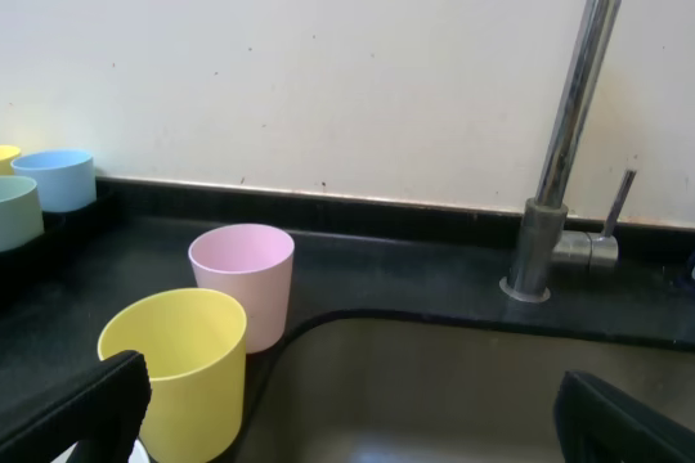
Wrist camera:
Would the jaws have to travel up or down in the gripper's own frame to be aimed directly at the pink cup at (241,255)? In the gripper's frame, the vertical direction toward the pink cup at (241,255) is down.
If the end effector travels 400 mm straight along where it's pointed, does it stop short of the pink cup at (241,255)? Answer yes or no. No.
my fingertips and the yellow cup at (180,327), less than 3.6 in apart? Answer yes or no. No.
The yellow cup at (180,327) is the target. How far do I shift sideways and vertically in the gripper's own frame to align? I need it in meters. The gripper should go 0.109 m to the left and 0.097 m down.
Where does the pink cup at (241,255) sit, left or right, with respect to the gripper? Hmm, left.
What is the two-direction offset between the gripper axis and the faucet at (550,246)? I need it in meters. To center the faucet at (550,246) on the tool axis, the gripper moves 0.174 m to the right and 0.112 m down.
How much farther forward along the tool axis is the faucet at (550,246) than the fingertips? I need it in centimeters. About 26.4 cm.
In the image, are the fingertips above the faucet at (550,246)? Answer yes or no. No.
